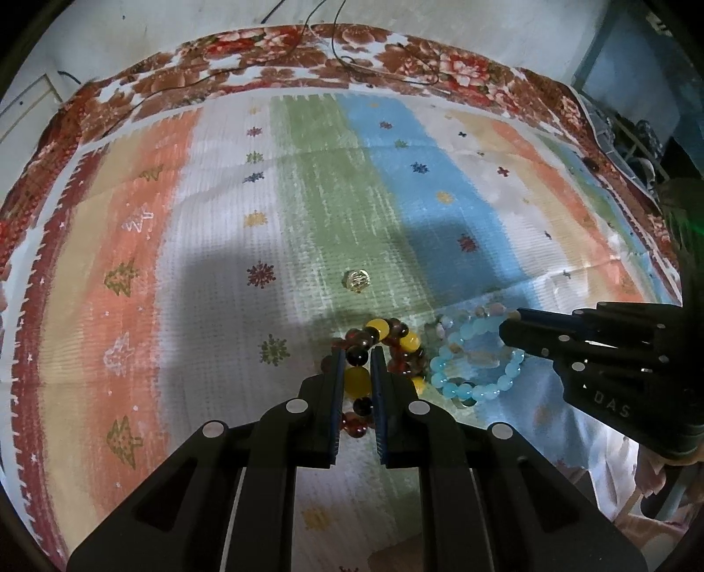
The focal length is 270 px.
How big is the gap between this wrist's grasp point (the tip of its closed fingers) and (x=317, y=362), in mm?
53

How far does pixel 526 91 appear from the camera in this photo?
60.5cm

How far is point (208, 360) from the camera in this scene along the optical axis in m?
0.160

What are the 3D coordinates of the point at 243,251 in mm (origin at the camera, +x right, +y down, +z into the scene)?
(-92, -32, 204)

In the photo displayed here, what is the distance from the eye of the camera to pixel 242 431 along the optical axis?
0.231 feet

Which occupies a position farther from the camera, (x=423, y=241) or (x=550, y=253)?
(x=550, y=253)

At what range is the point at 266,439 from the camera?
63mm

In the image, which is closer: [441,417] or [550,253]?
[441,417]

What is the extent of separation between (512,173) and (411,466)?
420 millimetres

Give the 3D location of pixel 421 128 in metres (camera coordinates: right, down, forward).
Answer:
(0.099, -0.249, 0.355)

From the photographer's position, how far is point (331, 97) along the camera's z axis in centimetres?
36.6

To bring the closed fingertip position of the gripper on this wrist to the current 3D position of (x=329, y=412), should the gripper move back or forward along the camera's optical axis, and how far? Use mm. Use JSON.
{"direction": "back", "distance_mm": 52}

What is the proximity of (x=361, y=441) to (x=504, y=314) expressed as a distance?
0.119 metres

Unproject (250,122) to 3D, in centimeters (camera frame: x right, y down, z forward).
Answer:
(-14.6, -23.1, 30.1)

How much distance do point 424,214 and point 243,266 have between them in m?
0.176

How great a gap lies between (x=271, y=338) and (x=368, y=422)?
9.5 cm

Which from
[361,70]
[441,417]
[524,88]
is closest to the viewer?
[441,417]

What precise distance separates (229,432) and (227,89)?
543mm

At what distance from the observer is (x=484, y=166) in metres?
0.329

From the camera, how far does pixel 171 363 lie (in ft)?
0.498

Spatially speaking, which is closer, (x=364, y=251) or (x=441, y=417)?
(x=441, y=417)

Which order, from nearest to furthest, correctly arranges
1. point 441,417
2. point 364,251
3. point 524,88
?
point 441,417 < point 364,251 < point 524,88

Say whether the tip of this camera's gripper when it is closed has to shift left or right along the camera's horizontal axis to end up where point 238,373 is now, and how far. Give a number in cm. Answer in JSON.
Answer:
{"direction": "left", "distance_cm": 7.8}

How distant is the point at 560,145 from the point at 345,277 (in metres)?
0.799

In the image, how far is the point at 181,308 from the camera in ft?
0.564

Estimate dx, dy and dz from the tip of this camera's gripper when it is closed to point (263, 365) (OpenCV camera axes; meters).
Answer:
(-0.062, 0.015, 0.036)

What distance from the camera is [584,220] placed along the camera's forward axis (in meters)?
0.336
